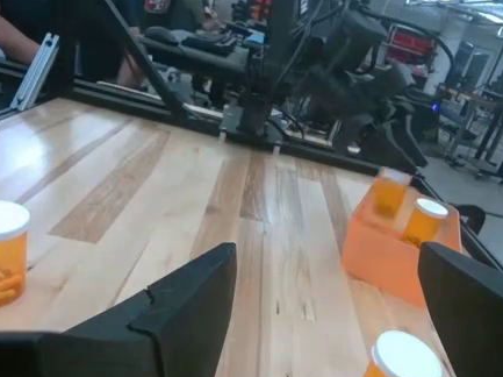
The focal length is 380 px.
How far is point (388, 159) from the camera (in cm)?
49.7
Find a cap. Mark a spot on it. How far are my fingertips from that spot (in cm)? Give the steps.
Where the fingertips would meet: pixel (328, 255), depth ≈ 10.9 cm
Cap: pixel (432, 207), depth ≈ 51.8 cm
Forward = object depth − fingertip depth = 51.8 − 10.9 = 40.9 cm
Right of the fingertips ≈ 18.4 cm
Down from the fingertips ≈ 0.5 cm
Distance = √(forward² + right² + down²) = √(40.9² + 18.4² + 0.5²) = 44.9 cm
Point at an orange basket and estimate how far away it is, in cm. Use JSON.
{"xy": [380, 257], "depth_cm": 42.4}
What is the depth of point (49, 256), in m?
0.333
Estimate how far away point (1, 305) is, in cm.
27.6
